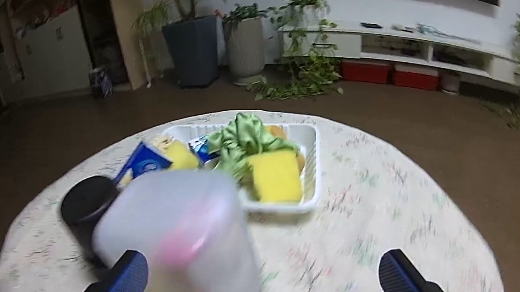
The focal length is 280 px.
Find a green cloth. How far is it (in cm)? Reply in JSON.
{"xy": [244, 136], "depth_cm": 35.4}
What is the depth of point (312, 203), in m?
0.306
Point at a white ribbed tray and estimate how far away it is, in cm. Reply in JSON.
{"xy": [306, 136], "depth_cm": 44.9}
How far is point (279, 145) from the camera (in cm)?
36.8
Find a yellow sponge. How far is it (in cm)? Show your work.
Pixel: (275, 175)
Edges: (253, 183), (299, 173)
Apparent span = sqrt((299 - 253)**2 + (183 - 173)**2) = 47 px
True span ~ 5.7 cm
Depth = focal length * true span / apparent span = 280 * 5.7 / 47 = 34.0 cm
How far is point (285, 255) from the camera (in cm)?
29.2
